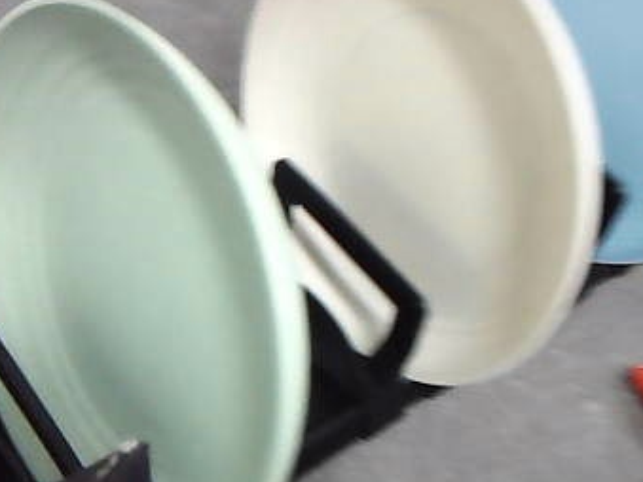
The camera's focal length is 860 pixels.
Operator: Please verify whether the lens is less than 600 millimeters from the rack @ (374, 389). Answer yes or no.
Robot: Yes
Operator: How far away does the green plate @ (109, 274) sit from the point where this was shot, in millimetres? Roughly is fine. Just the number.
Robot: 351
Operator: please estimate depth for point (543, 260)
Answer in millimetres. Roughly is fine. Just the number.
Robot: 326
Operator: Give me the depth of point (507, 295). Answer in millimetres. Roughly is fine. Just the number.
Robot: 348
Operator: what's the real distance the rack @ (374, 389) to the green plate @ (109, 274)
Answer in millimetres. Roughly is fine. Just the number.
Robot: 127
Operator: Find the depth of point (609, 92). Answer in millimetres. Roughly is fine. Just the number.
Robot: 469
